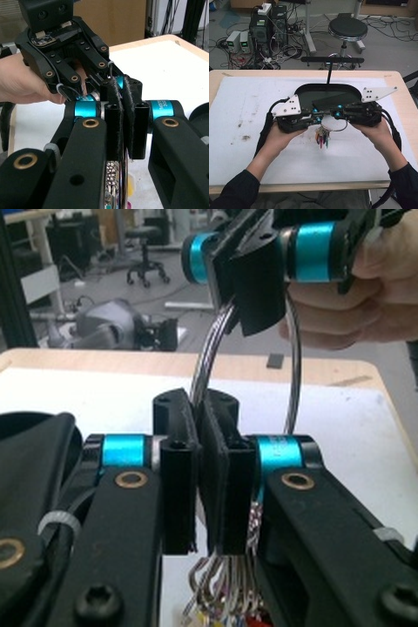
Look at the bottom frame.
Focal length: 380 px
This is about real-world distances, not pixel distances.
Straight-line distance, the spot at pixel [333, 398] to the spot at pixel [405, 288]: 25 cm.
When the spot at pixel [72, 526] and the spot at pixel [109, 426] are compared by camera distance, the farther is the spot at pixel [109, 426].
The distance from the camera to the spot at pixel [49, 391] comes out to 46 cm.
Looking through the camera, the spot at pixel [333, 398] is about 44 cm away.
Of the spot at pixel [405, 288] and the spot at pixel [182, 432], the shallower in depth is the spot at pixel [182, 432].
The distance between the lens and the spot at pixel [228, 481] is 8 cm.
